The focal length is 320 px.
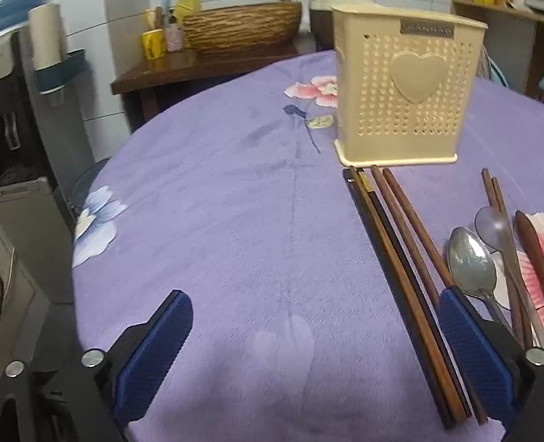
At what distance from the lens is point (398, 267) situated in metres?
0.202

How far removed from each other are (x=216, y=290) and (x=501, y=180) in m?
0.291

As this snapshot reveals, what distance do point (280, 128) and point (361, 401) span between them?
0.315 metres

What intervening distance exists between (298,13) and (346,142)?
72.3cm

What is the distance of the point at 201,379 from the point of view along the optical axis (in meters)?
0.161

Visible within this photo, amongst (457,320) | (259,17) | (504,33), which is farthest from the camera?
(504,33)

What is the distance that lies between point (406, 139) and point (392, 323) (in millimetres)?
188

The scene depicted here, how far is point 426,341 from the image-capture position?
0.157 meters

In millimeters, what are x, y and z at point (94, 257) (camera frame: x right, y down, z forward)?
(-149, 32, 239)

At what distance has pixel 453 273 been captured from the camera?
188mm

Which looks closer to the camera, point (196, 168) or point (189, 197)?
point (189, 197)

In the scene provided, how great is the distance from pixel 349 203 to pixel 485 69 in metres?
0.905

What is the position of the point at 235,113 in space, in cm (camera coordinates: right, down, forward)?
(-5.3, -14.9, 43.1)

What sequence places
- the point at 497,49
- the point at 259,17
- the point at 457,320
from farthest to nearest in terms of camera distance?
1. the point at 497,49
2. the point at 259,17
3. the point at 457,320

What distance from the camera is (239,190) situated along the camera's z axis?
290 mm

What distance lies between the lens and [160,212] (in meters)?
0.276

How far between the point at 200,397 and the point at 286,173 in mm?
213

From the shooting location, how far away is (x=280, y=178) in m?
0.299

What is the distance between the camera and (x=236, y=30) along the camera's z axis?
2.441ft

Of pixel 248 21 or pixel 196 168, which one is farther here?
pixel 248 21

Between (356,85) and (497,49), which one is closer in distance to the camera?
(356,85)

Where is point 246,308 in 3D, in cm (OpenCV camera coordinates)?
(-1.7, 5.4, 19.6)

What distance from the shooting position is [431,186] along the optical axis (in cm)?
27.0
